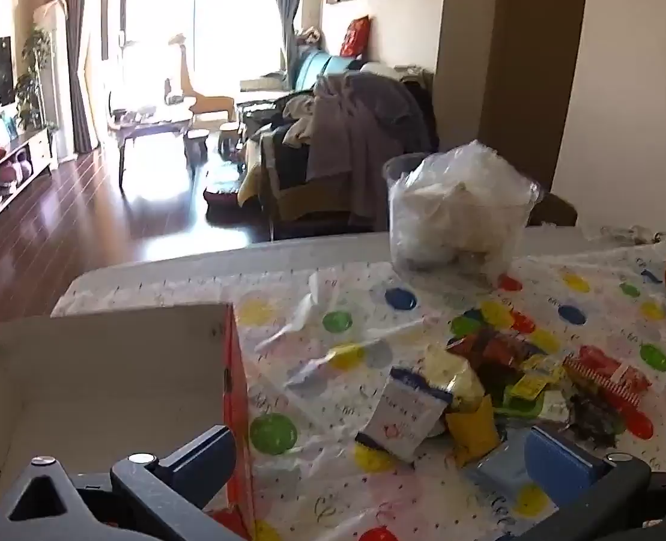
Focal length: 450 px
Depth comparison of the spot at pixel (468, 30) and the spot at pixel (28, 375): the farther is the spot at pixel (468, 30).
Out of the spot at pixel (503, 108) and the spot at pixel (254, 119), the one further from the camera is the spot at pixel (254, 119).
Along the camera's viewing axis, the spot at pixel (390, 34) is 2.58 m out.
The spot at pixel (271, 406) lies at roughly 0.43 m from the camera.
